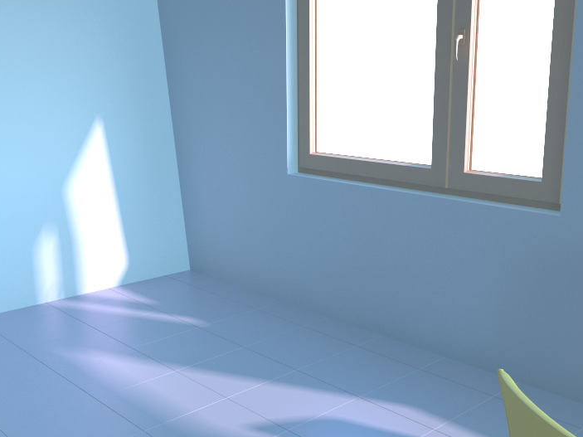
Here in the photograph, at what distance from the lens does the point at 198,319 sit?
377 cm

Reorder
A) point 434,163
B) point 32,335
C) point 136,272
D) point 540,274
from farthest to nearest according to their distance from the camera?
point 136,272
point 32,335
point 434,163
point 540,274

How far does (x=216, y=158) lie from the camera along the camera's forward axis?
14.0ft

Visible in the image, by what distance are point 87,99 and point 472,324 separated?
2.44 metres

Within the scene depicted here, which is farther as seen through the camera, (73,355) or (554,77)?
(73,355)

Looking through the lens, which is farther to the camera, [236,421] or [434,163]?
[434,163]

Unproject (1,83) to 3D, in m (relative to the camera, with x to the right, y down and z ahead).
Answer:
(-1.53, -0.71, 3.80)

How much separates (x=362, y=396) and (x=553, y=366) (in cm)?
75

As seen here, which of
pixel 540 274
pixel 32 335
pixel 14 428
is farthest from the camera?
pixel 32 335

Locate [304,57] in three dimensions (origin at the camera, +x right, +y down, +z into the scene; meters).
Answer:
(0.06, -0.81, 3.71)

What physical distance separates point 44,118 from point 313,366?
2.03 meters

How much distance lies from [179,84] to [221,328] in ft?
5.24

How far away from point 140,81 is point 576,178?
8.62 feet

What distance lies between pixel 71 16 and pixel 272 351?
86.5 inches

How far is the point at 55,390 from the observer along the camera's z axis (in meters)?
2.96

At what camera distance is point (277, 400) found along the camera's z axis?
9.46 ft

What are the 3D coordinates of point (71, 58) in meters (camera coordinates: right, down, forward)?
(-1.23, -0.90, 4.07)

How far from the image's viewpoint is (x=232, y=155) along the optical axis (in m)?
4.16

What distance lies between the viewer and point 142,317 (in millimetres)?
3808

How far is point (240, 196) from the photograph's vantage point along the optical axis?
4.17 metres

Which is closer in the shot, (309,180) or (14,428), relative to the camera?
(14,428)

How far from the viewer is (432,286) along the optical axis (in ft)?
10.8

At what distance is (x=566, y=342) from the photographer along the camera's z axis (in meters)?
2.88
